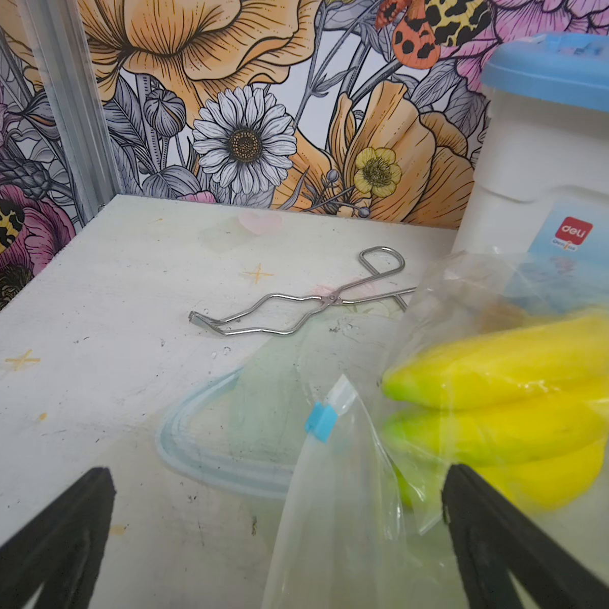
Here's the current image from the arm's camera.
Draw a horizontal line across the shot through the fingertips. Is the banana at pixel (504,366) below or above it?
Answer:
above
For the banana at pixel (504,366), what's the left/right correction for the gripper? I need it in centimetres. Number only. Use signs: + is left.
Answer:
-11.0
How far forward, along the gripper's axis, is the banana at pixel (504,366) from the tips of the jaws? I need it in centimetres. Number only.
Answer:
7.3
